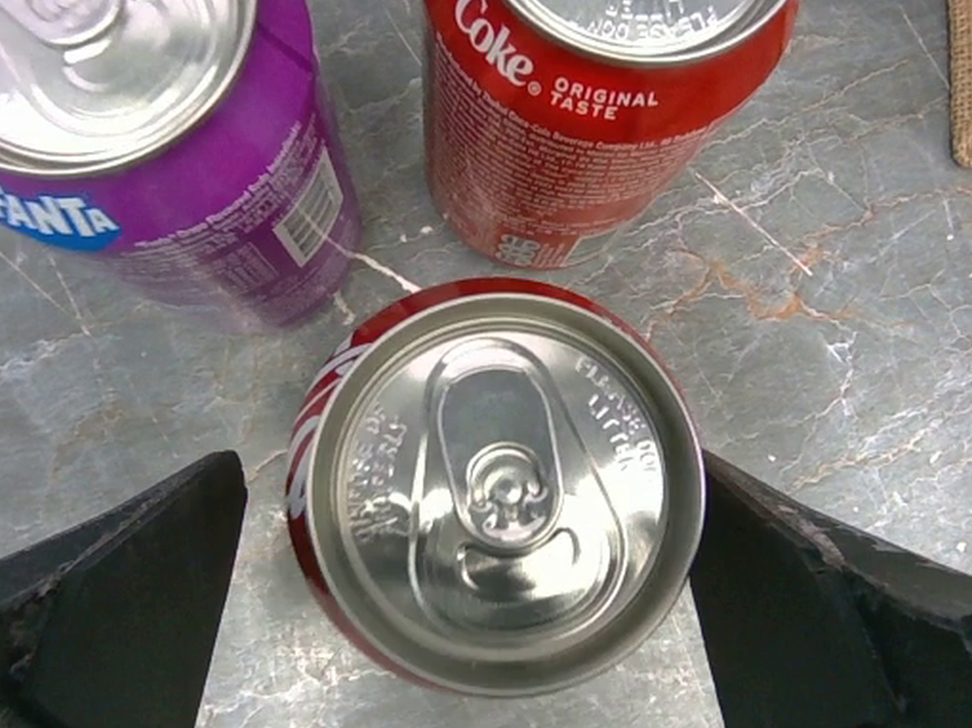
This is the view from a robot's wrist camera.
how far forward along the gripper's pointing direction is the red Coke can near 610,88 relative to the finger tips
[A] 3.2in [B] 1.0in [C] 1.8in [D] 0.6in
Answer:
[B]
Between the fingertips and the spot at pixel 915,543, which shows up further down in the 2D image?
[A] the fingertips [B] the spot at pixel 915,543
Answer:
[B]
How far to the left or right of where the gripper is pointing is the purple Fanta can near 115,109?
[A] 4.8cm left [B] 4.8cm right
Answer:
[A]
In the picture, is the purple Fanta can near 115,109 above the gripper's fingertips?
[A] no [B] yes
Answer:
[B]
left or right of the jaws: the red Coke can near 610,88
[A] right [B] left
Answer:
[A]
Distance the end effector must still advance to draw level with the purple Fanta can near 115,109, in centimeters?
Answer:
1.5cm
